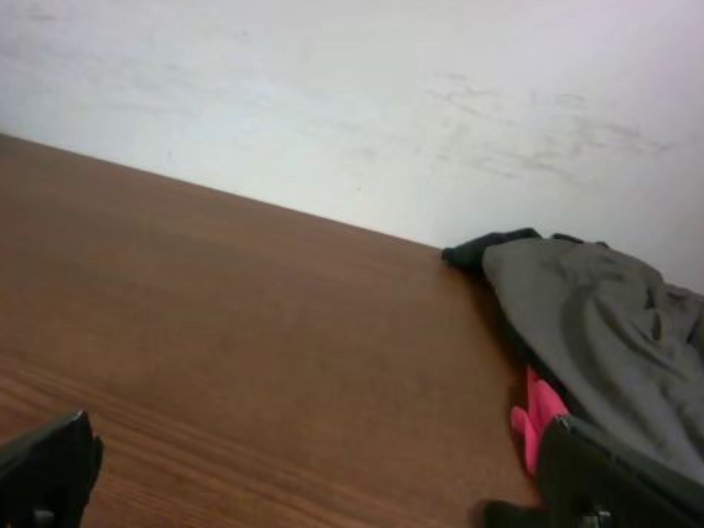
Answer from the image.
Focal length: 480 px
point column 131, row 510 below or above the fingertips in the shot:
below
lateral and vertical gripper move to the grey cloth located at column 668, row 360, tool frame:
0.285 metres right and 0.160 metres down
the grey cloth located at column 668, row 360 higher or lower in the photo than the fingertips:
higher
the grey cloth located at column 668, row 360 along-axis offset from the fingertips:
0.247 metres
